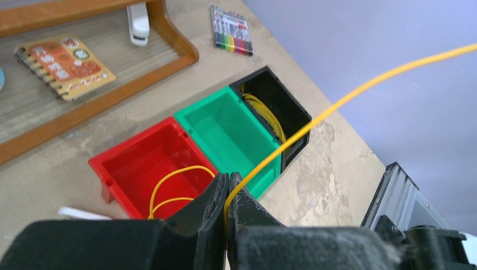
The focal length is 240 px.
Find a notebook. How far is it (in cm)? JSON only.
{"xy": [58, 58], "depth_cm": 35.0}
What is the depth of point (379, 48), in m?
0.581
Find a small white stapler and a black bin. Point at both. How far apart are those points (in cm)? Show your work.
Small white stapler: at (138, 19), depth ≈ 41.7 cm
Black bin: at (262, 84), depth ≈ 50.5 cm
Difference across the image ≈ 24.2 cm
Depth difference = 50.5 - 41.7 = 8.8 cm
Total distance = sqrt(difference across the image^2 + depth difference^2) = sqrt(24.2^2 + 8.8^2) = 25.8 cm
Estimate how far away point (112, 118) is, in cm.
37.8
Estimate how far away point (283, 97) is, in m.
0.494
